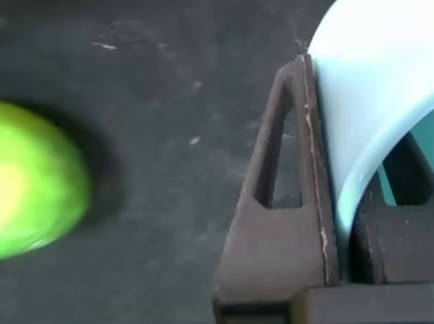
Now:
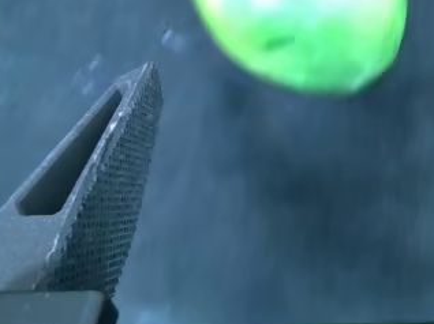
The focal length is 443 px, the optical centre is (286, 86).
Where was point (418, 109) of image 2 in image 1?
[171, 227]
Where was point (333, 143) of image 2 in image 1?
[102, 278]
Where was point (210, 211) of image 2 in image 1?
out of view
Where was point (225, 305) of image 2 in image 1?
out of view
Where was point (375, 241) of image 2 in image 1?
out of view
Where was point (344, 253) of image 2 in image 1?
out of view
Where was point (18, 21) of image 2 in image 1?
out of view
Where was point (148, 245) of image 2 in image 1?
out of view
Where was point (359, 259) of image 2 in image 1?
out of view
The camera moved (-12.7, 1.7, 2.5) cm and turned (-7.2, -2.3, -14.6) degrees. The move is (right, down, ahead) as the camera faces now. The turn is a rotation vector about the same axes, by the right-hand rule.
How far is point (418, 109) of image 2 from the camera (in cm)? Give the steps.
In image 1: (171, 227)
Lens distortion: small
Without the rotation = (171, 227) rotated by (7.2, 2.3, 14.6) degrees = (169, 138)
Shift in x = 169 − 418 = -249 px
Pixels from centre = 169 − 286 = -117 px
Depth = (focal length × move right − pixels from centre × move ahead) ÷ shift = (443 × (-12.7) − (-117) × 2.5) ÷ (-249) = (-5626.1 − (-292.5)) ÷ (-249) = -5333.6 ÷ (-249) = 21.4 cm
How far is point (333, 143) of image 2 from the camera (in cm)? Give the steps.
In image 1: (102, 278)
Lens distortion: small
Without the rotation = (102, 278) rotated by (7.2, 2.3, 14.6) degrees = (96, 166)
Shift in x = 96 − 333 = -237 px
Pixels from centre = 96 − 286 = -190 px
Depth = (focal length × move right − pixels from centre × move ahead) ÷ shift = (443 × (-12.7) − (-190) × 2.5) ÷ (-237) = (-5626.1 − (-475)) ÷ (-237) = -5151.1 ÷ (-237) = 21.7 cm
